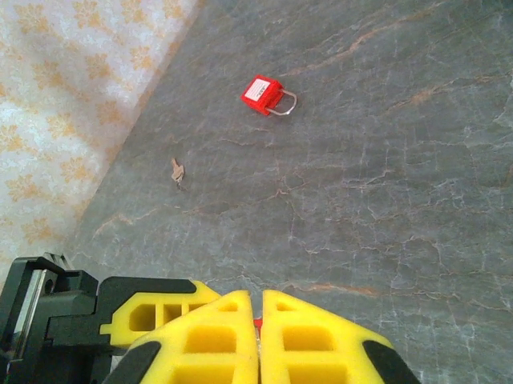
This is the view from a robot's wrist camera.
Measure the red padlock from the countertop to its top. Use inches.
about 0.8 inches

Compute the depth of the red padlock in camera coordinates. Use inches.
about 14.5 inches

